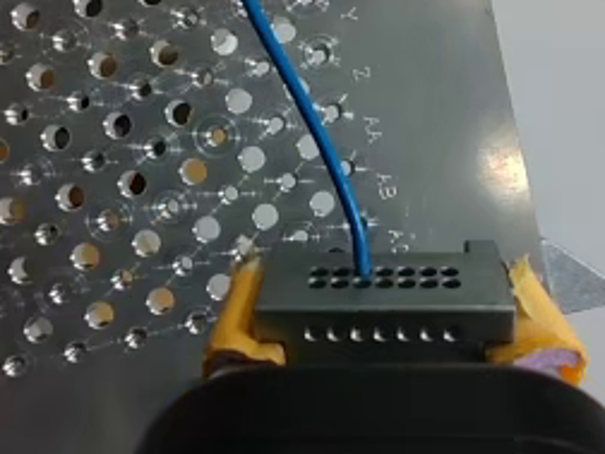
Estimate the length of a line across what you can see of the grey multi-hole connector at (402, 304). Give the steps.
Actual size ≈ 4.3 cm
Endpoints: (254, 310), (511, 300)
Size in pixels = √((511 − 254)² + (310 − 300)²) = 257 px
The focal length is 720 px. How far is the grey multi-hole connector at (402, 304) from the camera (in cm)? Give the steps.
Depth = focal length × actual size ÷ size in pixels = 720 × 4.3 ÷ 257 = 12.0 cm
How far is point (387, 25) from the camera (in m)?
0.248
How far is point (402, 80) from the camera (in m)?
0.249
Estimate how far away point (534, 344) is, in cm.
11.9
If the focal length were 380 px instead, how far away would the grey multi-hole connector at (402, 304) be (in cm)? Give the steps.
Depth = focal length × actual size ÷ size in pixels = 380 × 4.3 ÷ 257 = 6.4 cm
